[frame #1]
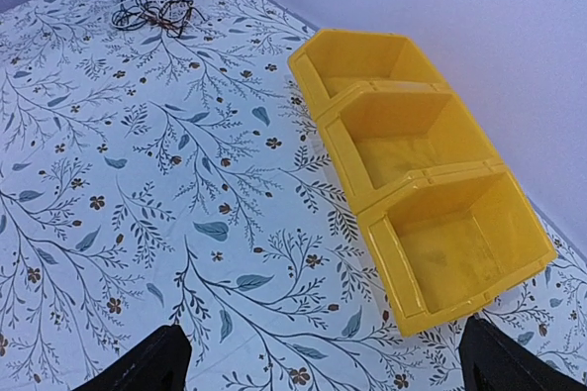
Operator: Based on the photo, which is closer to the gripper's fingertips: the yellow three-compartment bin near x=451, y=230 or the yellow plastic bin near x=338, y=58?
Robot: yellow three-compartment bin
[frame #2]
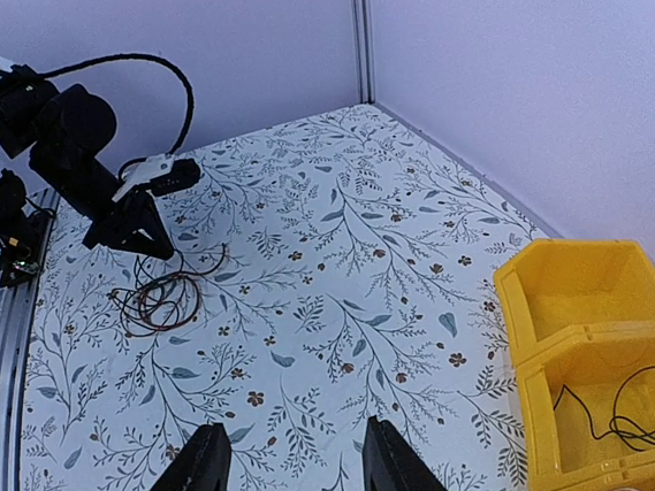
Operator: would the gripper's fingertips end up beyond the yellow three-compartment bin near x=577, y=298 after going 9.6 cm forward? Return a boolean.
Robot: false
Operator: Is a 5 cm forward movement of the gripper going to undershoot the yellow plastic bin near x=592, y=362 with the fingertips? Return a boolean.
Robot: true
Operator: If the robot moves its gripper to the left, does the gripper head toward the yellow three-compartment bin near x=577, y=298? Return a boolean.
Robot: false
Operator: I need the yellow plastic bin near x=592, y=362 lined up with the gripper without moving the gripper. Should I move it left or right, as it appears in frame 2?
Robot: left
